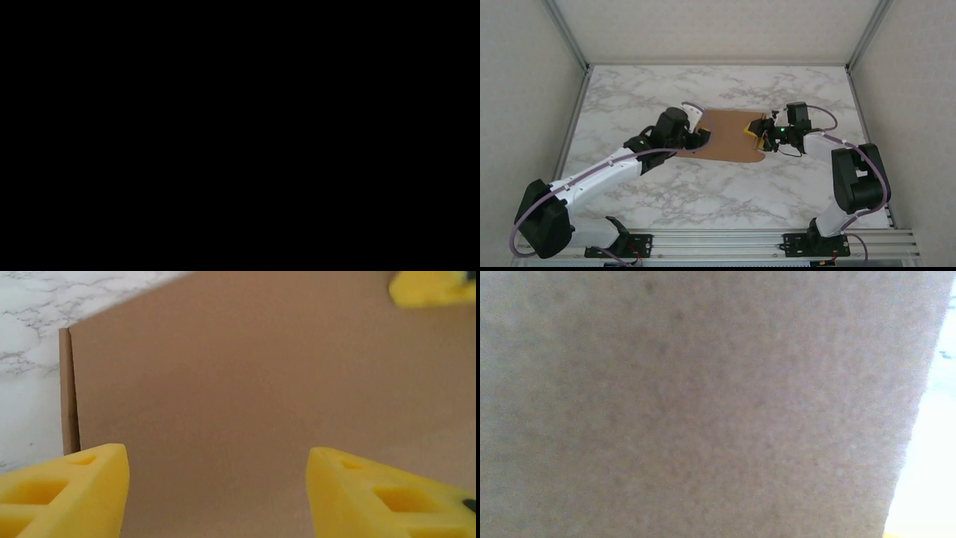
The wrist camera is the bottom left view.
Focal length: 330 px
- Looking at the image, how far left or right of the fingertips is the narrow strip at pixel (x=65, y=392)?
- 11.5 centimeters left.
- Quick check: fingertips to the narrow strip at pixel (x=65, y=392), along the approach axis, how far?
- 12.8 centimeters.
